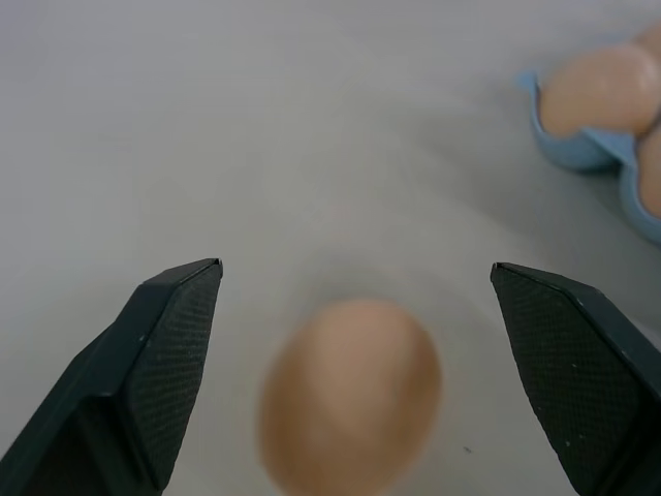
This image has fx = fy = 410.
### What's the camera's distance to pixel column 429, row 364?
96 millimeters

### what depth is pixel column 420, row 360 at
95 millimeters

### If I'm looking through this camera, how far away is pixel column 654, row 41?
157 millimeters

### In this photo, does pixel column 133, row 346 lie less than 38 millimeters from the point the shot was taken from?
no

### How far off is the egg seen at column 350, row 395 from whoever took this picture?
85 millimeters

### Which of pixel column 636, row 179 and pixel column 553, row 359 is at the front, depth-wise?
pixel column 553, row 359

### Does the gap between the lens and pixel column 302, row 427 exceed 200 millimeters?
no

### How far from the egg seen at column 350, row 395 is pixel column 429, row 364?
22 millimeters

